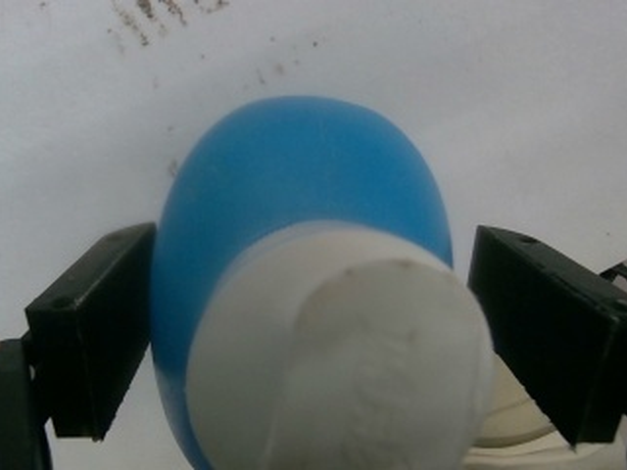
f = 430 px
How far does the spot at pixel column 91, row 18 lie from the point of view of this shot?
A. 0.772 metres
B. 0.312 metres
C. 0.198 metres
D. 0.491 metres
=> C
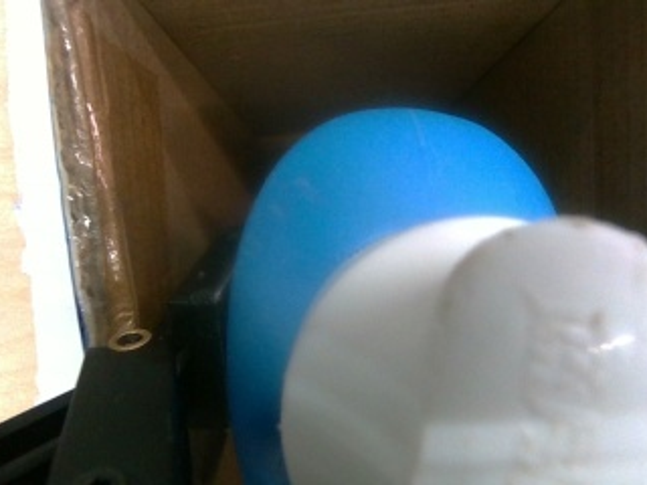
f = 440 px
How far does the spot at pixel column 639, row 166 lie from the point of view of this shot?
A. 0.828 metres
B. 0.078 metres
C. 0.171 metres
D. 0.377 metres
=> B
